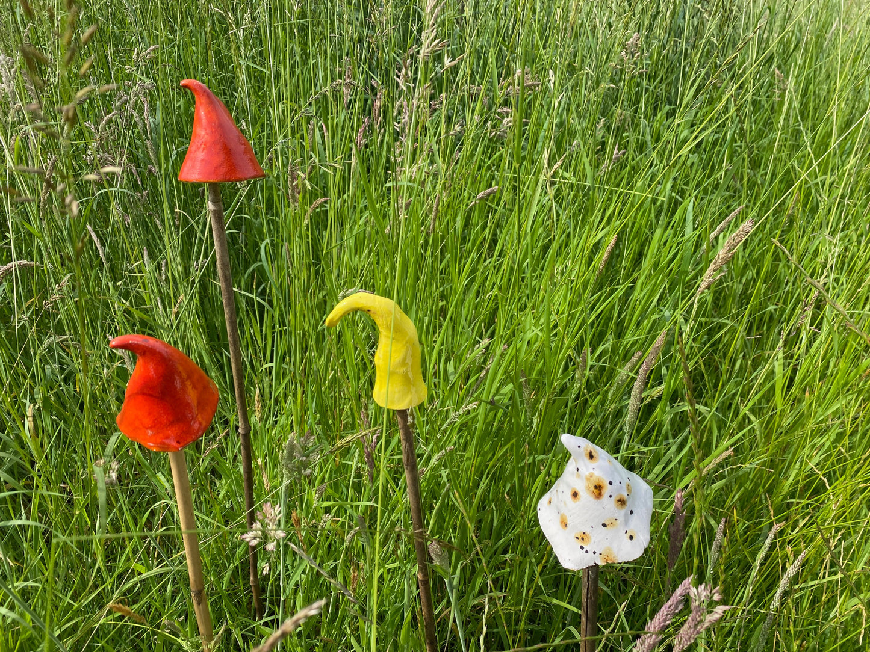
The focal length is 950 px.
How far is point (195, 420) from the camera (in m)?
0.745
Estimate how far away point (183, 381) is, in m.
0.738
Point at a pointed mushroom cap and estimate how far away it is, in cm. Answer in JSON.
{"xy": [595, 509], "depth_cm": 71.8}
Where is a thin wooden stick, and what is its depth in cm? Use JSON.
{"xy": [236, 375], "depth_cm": 86.7}
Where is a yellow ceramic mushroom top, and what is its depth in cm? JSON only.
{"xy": [389, 349], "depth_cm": 72.8}
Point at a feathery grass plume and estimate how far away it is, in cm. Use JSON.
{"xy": [642, 384], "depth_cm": 85.1}
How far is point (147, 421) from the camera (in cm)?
73.2
